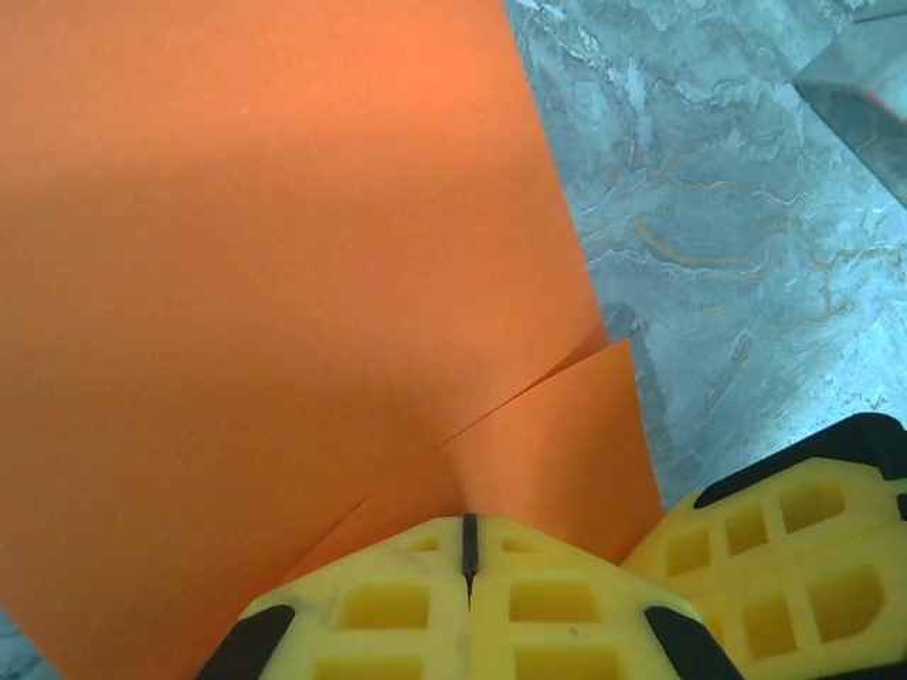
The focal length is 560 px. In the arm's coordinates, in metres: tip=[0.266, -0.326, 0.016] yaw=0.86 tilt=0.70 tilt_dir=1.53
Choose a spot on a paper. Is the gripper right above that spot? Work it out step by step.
Paper: pixel (284, 255)
Going straight down, the gripper lands at: (457, 543)
Gap right in the image ~ -0.029 m
Gap up in the image ~ 0.048 m
Image right, in the arm's axes = (cos(yaw), sin(yaw)) = (cos(0.86), sin(0.86)) = (0.652, 0.758)
Image up, in the arm's axes = (-sin(yaw), cos(yaw)) = (-0.758, 0.652)
Move = gap right * image right + gap up * image up = -0.029 * (0.652, 0.758) + 0.048 * (-0.758, 0.652) = (-0.055, 0.009) m
Goal = tip + move = (0.266, -0.326) + (-0.055, 0.009) = (0.211, -0.317) m
Distance to move = sqrt((-0.055)**2 + 0.009**2) = 0.056 m
Lined up (within 0.02 m)? 0.056 >= 0.02, so no
